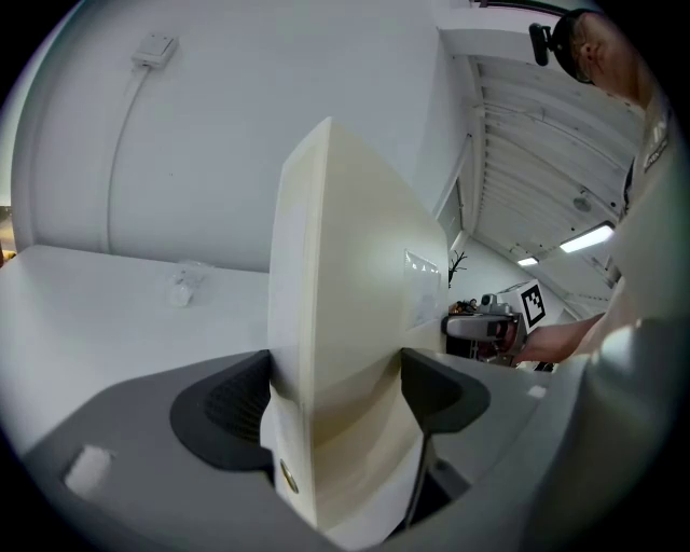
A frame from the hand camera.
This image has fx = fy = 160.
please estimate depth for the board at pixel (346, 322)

~6.2 cm.

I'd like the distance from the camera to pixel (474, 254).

~424.2 cm.

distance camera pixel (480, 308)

~23.0 cm.

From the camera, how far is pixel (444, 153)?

~102.7 cm.

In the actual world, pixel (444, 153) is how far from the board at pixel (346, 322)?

~162.3 cm.

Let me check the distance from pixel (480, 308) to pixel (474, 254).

~558.3 cm.

